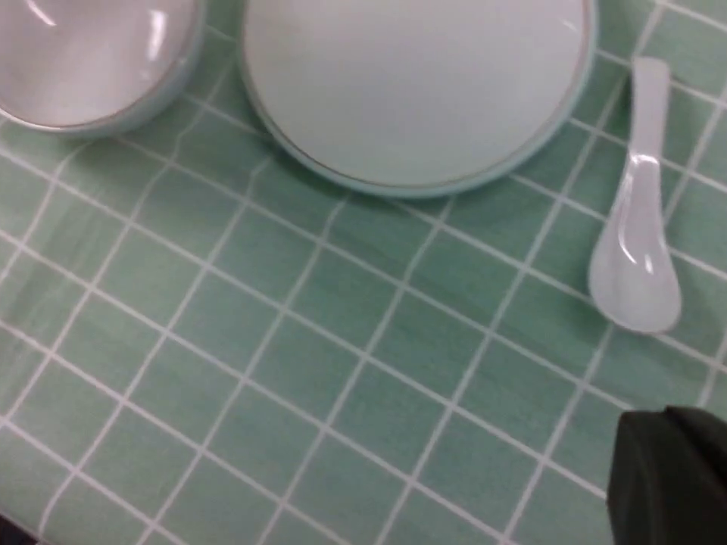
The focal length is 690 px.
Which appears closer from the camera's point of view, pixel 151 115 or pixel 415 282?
pixel 415 282

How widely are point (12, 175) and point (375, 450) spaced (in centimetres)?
25.2

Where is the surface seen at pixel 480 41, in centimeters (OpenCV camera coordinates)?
(6.1, -12.0, 35.7)

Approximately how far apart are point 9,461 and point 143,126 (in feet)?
0.614

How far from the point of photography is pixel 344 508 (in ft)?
1.059

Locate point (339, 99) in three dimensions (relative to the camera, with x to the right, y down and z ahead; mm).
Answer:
(-12, -90, 360)

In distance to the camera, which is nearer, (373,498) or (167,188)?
(373,498)

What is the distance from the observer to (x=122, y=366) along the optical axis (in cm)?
35.9

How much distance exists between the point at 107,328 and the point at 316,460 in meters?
0.130

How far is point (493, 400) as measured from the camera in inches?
12.67

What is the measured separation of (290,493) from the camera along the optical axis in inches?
12.96

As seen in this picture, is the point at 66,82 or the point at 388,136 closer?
the point at 388,136

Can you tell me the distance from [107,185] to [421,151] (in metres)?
0.172

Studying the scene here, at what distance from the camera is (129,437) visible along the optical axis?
350mm

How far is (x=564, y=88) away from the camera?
337 millimetres

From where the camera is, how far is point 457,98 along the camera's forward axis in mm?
350

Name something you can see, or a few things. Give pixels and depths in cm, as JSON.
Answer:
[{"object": "cloth", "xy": [293, 340], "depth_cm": 34.7}]

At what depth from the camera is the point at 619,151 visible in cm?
34.1
